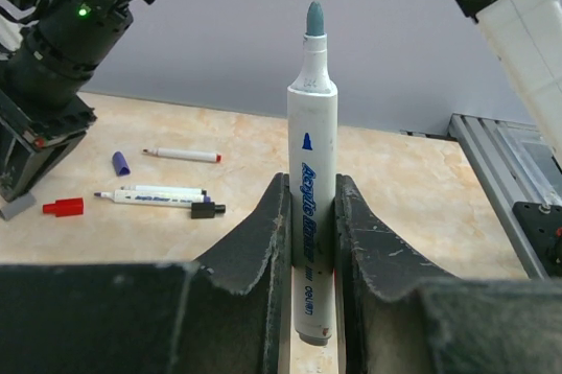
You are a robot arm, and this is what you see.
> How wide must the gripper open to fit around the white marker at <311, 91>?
Around 1.2 cm.
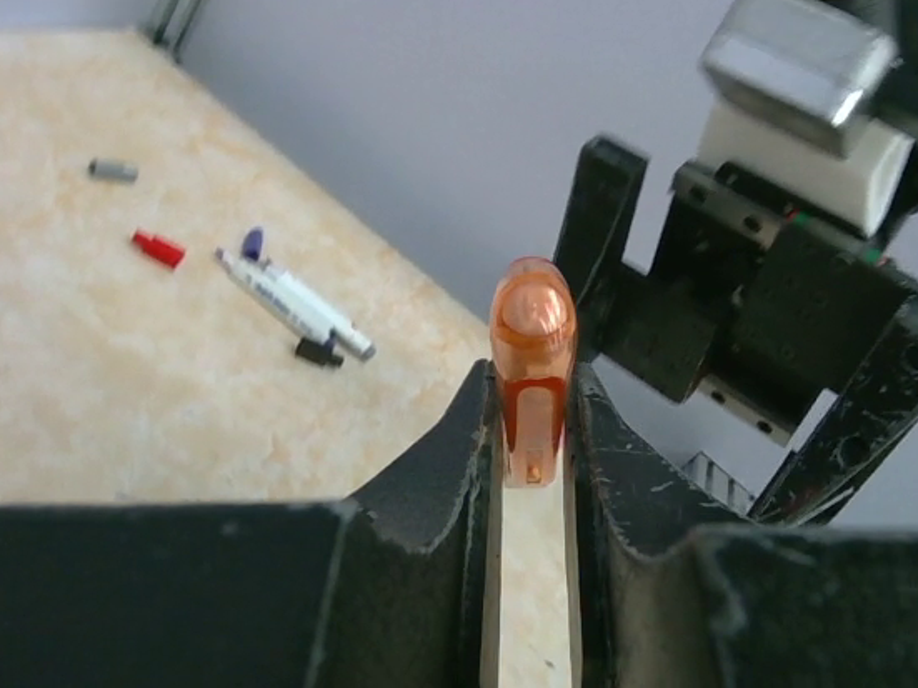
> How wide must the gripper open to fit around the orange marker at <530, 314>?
Around 1.3 cm.
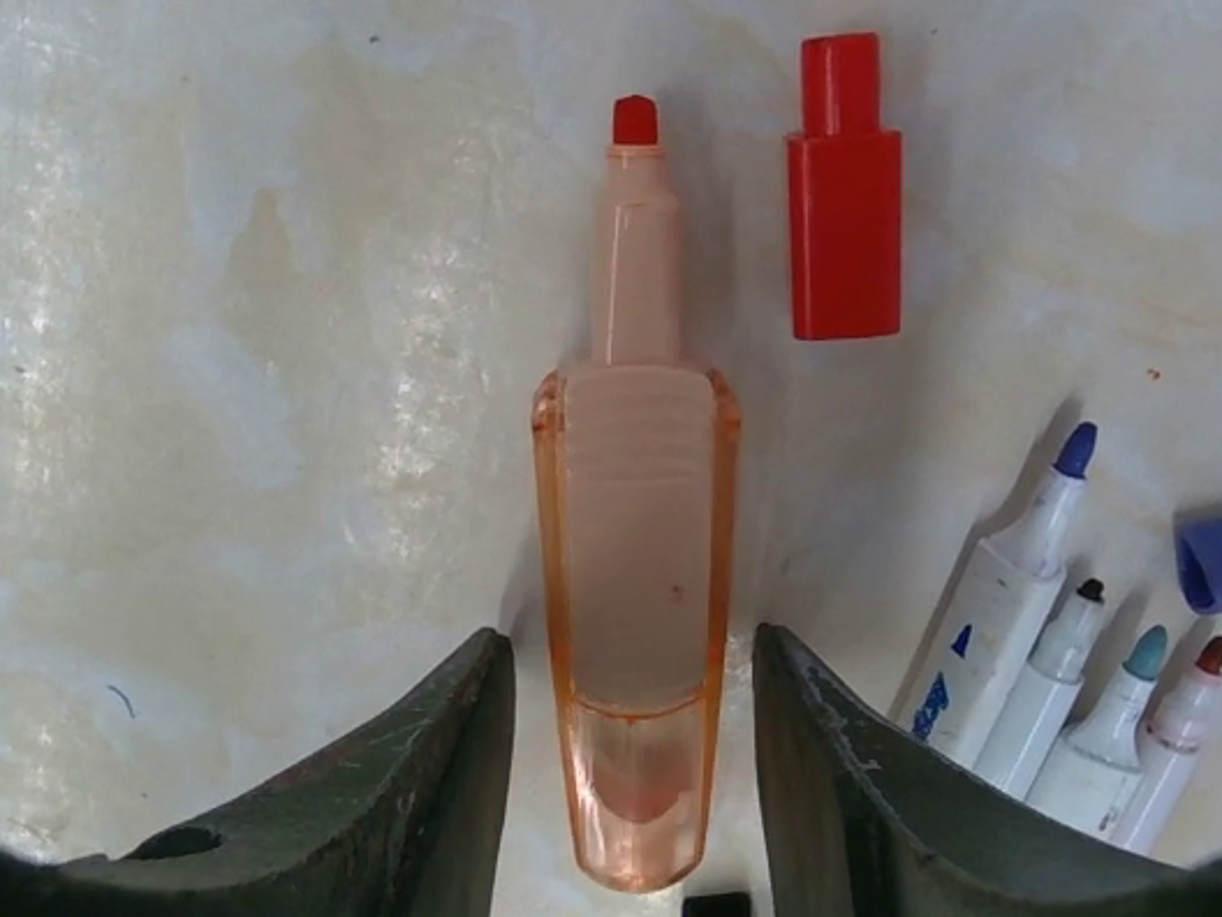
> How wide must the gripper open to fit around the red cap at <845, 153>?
Around 1.3 cm.
